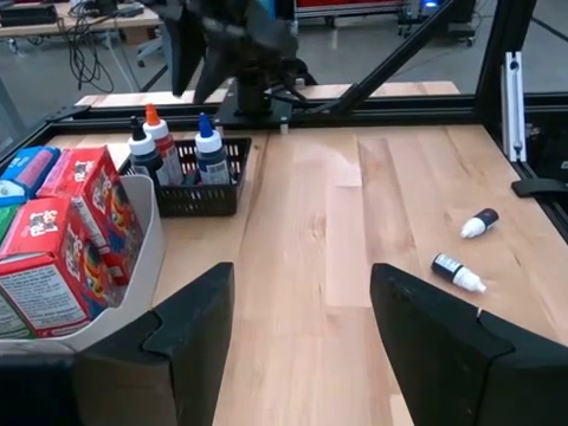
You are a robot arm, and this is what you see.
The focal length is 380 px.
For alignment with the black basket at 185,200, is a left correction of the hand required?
yes
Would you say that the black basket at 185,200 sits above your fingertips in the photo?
yes
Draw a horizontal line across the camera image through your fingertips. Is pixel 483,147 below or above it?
above
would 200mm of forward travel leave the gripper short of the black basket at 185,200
yes
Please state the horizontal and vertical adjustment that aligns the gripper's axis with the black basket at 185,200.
left 110mm, then down 79mm
